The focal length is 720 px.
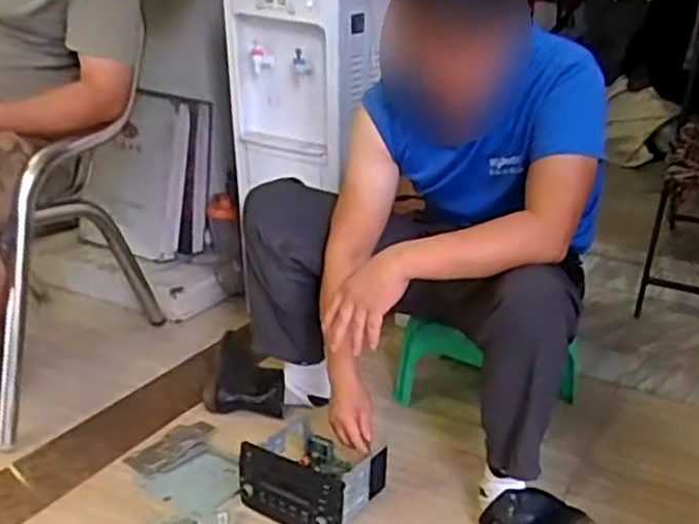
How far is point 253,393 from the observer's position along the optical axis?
1535 mm

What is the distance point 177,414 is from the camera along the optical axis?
150.8 centimetres

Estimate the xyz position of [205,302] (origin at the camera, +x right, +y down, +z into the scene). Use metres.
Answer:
(-0.349, 0.112, 1.938)

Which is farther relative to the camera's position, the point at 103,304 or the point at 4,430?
the point at 103,304

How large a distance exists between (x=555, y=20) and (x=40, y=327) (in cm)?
185.6

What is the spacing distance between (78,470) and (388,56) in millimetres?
912

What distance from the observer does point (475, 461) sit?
1.324 m

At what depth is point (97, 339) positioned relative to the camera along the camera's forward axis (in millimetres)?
1868

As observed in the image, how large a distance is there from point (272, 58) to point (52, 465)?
910 millimetres

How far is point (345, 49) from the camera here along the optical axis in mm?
1586

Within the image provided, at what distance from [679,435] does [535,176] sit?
2.137ft

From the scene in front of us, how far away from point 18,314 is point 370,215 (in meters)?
0.656

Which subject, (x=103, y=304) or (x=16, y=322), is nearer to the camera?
(x=16, y=322)

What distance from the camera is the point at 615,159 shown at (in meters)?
2.276

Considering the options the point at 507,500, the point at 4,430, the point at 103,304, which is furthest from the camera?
the point at 103,304

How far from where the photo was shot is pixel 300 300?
1.388m

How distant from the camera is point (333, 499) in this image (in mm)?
1174

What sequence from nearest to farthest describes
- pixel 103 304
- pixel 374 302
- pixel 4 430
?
1. pixel 374 302
2. pixel 4 430
3. pixel 103 304

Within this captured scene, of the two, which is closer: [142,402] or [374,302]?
[374,302]

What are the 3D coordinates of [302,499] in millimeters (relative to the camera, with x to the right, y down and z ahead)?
(-75, 388, 1175)

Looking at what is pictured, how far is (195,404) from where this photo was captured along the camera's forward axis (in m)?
1.528

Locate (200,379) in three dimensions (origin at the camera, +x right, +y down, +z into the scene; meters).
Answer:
(-0.301, 0.250, 1.575)

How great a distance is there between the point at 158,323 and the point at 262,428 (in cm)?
55.4
